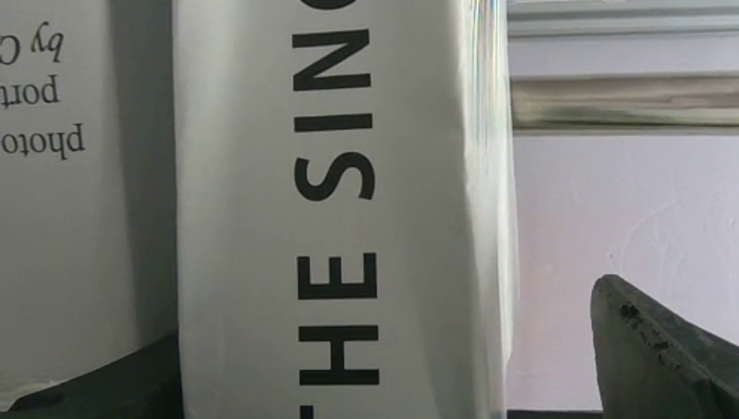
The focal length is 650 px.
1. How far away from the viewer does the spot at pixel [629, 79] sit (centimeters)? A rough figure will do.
Approx. 25 centimeters
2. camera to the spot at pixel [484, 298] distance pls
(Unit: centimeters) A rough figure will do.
Approx. 8 centimeters
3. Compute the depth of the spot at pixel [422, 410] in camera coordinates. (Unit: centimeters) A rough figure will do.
Approx. 7 centimeters
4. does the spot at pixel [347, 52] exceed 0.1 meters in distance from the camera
No
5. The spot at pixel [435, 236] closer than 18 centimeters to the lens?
Yes
